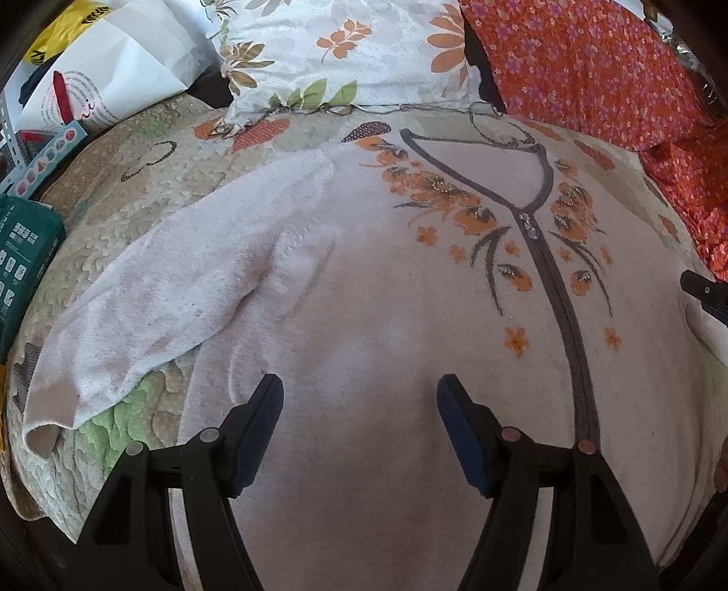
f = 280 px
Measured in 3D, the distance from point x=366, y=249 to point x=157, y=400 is 16 centimeters.
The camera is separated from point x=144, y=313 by 16 centimeters.
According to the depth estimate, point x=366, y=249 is 18 centimeters from the camera.
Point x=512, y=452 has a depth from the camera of 6 centimeters.
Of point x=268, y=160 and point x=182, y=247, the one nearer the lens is point x=182, y=247.
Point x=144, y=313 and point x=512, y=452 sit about 22 centimeters from each other.
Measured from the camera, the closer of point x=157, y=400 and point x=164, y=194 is point x=157, y=400.
